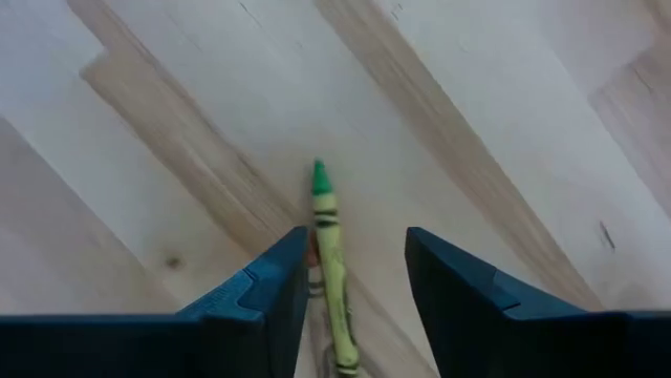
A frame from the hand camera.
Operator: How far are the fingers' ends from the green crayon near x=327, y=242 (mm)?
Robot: 24 mm
